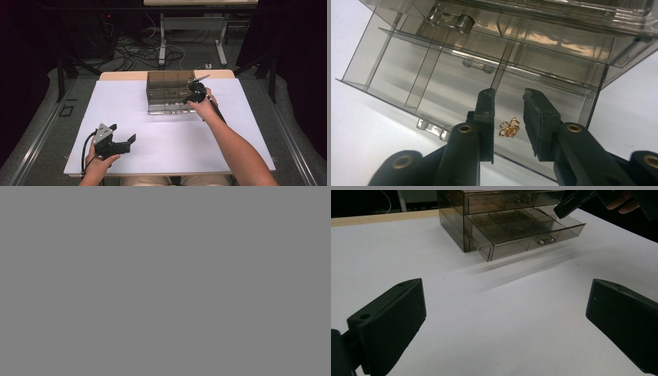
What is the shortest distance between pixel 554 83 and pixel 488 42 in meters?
0.087

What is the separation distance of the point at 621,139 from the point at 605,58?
0.096m

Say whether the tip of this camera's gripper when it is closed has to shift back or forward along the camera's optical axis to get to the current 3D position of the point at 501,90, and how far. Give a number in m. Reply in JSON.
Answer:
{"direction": "forward", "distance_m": 0.074}

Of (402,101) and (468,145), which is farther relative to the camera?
(402,101)

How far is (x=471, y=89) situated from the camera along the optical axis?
0.639 ft

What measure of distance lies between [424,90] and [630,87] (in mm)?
221

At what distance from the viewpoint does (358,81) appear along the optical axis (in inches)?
6.68

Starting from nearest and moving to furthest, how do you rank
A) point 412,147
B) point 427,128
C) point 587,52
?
point 587,52 → point 427,128 → point 412,147

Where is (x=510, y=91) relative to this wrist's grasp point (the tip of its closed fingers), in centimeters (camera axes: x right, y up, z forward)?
(1.0, 0.8, 7.1)

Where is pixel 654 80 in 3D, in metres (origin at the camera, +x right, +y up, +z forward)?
(0.150, 0.011, 0.156)

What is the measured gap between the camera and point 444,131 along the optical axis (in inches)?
4.73

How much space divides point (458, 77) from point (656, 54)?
205mm

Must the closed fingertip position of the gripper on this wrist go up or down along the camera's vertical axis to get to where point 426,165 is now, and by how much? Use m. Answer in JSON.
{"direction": "down", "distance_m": 0.019}

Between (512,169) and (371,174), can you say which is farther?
(371,174)

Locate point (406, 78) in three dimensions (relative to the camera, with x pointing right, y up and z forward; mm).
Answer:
(-114, 18, 219)

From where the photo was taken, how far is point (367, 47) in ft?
0.573

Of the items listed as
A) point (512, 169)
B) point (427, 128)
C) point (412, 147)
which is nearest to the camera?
point (427, 128)

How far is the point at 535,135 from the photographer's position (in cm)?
8.2

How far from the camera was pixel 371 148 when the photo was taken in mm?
203

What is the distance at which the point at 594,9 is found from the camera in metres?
0.077

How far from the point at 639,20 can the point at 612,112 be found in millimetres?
110

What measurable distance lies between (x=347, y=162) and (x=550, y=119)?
0.840 ft

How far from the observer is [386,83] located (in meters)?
0.224

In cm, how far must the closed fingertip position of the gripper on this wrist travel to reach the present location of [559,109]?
7.9

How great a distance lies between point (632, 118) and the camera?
0.498ft

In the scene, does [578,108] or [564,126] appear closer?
[564,126]

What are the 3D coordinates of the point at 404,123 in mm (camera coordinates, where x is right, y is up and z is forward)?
(-109, -37, 203)
